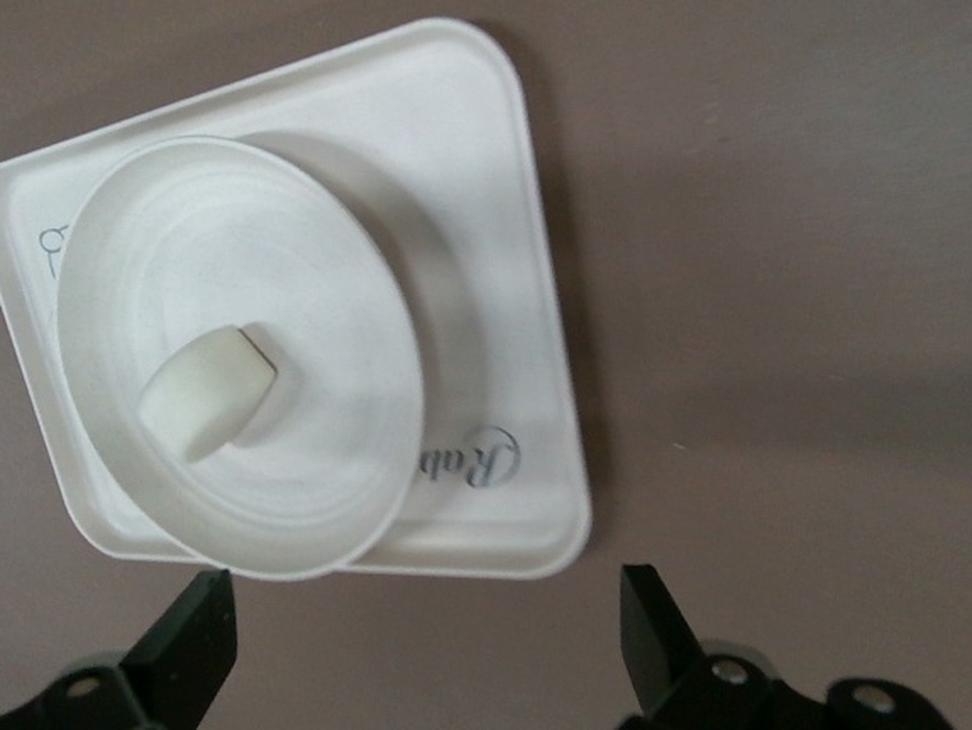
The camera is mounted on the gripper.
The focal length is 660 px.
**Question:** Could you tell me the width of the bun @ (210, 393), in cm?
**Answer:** 5 centimetres

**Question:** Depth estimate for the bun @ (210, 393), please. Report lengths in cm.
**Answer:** 31 centimetres

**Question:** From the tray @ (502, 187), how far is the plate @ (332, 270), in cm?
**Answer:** 8 centimetres

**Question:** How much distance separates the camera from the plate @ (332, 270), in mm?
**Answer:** 281 millimetres

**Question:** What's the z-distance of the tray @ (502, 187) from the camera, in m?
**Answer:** 0.25 metres

